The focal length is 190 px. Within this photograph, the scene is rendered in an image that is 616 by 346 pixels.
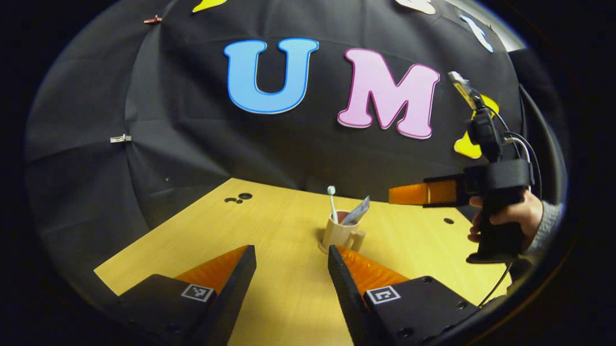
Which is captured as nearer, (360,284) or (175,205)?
(360,284)

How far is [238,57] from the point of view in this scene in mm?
478

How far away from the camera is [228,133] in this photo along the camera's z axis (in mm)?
645

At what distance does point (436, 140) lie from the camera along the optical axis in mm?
572

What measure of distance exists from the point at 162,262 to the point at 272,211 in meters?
0.404

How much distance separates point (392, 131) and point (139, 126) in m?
0.985

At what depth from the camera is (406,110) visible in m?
0.533

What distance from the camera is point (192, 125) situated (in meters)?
0.604

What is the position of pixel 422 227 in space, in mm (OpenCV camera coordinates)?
(445, 241, 578)

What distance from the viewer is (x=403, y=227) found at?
581 mm

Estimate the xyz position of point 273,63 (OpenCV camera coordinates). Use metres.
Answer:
(-0.106, -0.406, 0.491)

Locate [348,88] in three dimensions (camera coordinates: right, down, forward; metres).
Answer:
(0.135, -0.307, 0.521)

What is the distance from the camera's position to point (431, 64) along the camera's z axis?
0.436m

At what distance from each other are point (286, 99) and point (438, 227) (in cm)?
79.9

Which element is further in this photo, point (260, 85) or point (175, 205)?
point (175, 205)

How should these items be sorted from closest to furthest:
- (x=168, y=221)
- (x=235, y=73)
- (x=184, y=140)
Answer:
(x=168, y=221), (x=235, y=73), (x=184, y=140)

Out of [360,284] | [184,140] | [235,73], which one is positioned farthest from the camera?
[184,140]

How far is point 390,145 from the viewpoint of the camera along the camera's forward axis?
1.992 ft

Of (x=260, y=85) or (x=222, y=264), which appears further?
(x=260, y=85)

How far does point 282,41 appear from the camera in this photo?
45.3cm

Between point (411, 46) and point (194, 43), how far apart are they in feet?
2.744

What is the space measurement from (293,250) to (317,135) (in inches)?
16.69

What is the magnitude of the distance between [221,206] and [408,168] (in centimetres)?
71.1
